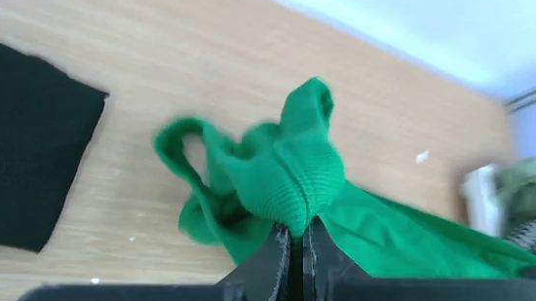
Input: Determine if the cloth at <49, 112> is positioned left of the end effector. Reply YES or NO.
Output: YES.
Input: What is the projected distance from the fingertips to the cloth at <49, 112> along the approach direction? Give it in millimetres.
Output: Approx. 197 millimeters.
